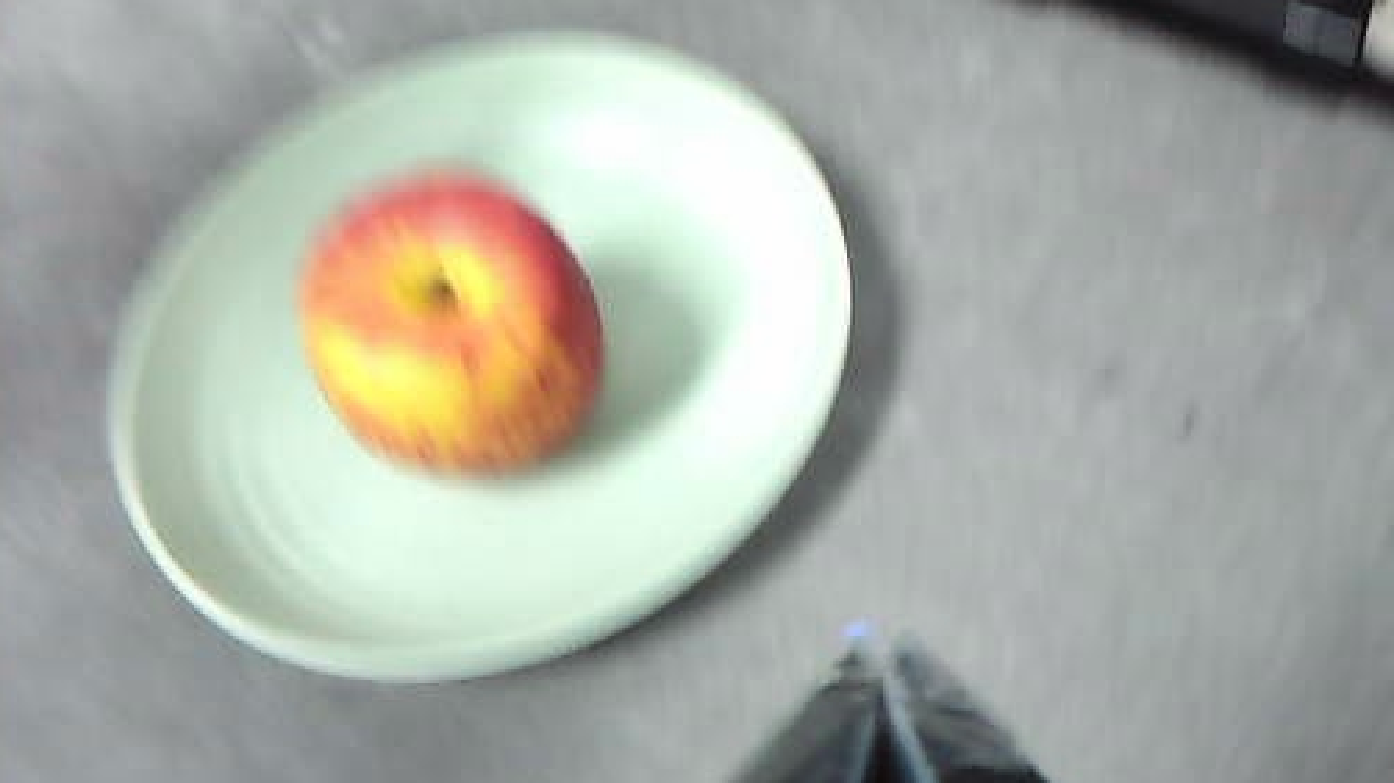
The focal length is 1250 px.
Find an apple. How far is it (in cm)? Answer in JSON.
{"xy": [451, 323], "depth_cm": 28.6}
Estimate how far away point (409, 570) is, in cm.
32.3
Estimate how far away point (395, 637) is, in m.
0.304
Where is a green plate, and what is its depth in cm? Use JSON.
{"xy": [345, 562], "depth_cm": 32.3}
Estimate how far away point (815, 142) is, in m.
0.390
